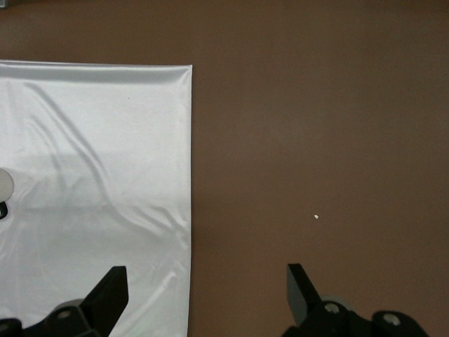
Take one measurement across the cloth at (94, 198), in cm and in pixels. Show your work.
True size ≈ 42.9 cm
Endpoints: (10, 198), (190, 199)
Size in pixels = √((190 − 10)² + (199 − 198)²) = 180 px
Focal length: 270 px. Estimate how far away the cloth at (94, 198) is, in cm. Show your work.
Depth = focal length × true size ÷ size in pixels = 270 × 42.9 ÷ 180 = 64.3 cm
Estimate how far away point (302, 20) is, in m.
0.638
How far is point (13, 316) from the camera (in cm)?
65.2
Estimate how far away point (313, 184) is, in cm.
65.4
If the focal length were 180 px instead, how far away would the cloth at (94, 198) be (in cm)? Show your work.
Depth = focal length × true size ÷ size in pixels = 180 × 42.9 ÷ 180 = 42.9 cm
